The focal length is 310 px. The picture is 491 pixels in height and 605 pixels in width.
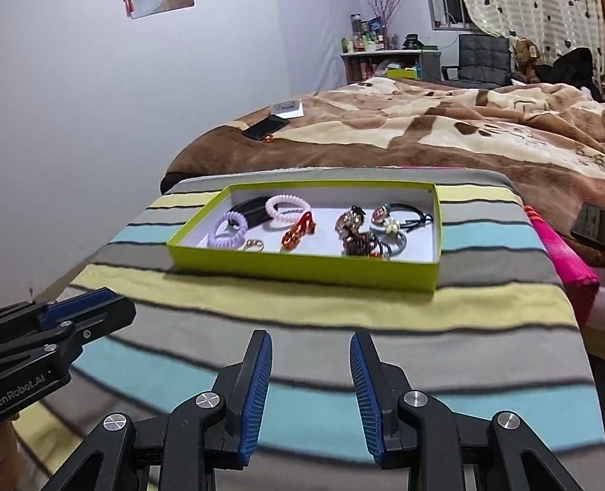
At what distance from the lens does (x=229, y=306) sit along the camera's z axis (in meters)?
0.275

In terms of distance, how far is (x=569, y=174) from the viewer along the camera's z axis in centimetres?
48.7

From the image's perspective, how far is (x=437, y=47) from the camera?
210.4 cm

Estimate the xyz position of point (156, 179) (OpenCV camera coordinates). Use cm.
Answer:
(-78.7, -36.2, 154.3)

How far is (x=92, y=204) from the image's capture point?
4.277 feet

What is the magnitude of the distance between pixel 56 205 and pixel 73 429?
1440mm

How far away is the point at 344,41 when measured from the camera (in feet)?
7.513

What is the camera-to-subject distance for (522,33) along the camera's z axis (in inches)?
59.65

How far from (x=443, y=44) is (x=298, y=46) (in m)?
1.248

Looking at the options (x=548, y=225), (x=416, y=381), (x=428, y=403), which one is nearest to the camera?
(x=428, y=403)

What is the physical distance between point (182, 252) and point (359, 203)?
0.709 feet

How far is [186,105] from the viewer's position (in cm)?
153.4

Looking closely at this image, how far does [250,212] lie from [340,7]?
106.69 inches

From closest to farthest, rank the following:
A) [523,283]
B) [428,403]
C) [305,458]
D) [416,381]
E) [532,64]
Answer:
[428,403] → [305,458] → [416,381] → [523,283] → [532,64]

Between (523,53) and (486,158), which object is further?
(523,53)

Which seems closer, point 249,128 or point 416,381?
point 416,381

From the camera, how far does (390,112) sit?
980 millimetres

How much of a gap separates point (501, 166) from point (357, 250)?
0.518 m

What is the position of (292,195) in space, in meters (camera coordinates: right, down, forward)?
(-0.013, -0.063, 0.395)

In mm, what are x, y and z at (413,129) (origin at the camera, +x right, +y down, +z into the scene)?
(317, -339, 824)

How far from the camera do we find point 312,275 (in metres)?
0.274

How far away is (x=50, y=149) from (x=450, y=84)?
2.393 metres

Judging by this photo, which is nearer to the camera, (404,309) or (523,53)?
(404,309)
